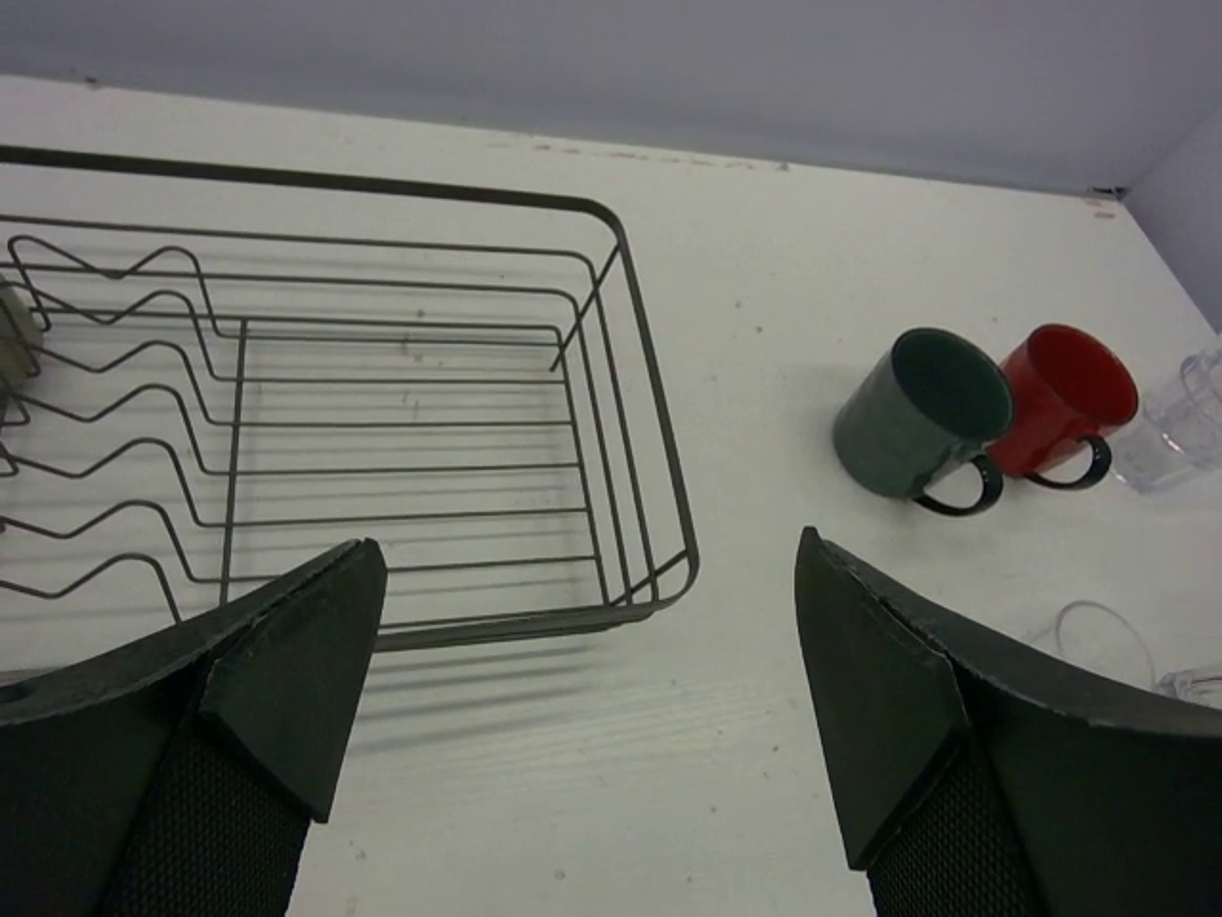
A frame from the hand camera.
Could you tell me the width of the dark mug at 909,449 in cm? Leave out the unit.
9.3
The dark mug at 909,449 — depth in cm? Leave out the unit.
47.7
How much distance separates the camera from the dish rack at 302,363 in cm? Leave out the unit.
45.8
